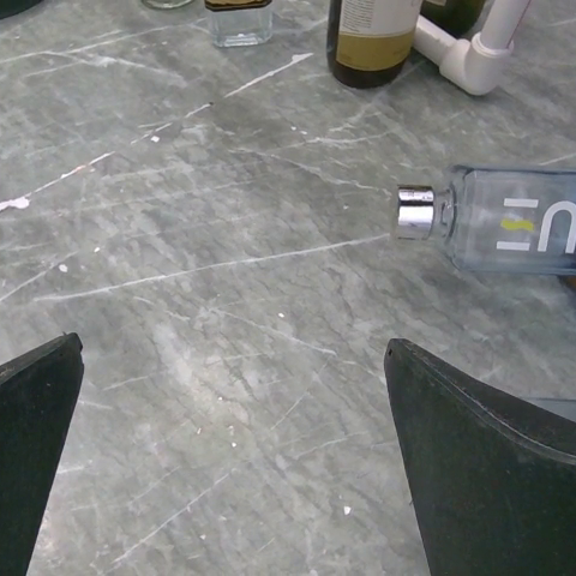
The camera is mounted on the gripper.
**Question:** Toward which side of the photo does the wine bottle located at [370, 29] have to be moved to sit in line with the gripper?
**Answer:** left

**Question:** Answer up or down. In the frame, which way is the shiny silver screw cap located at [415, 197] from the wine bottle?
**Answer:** down

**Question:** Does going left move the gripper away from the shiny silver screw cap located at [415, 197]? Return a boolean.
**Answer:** True

